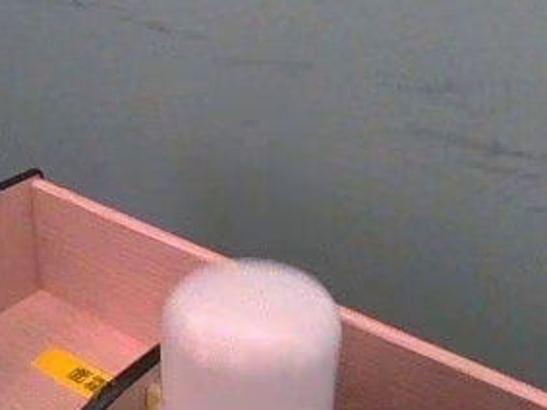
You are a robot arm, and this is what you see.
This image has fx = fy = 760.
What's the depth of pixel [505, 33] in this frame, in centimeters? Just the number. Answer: 27.6
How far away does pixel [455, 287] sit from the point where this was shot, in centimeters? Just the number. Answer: 32.7
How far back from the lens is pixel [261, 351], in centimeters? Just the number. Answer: 13.8
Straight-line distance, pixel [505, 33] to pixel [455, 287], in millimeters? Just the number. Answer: 107
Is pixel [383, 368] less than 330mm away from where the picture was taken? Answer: yep
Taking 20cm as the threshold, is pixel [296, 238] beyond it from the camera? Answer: yep
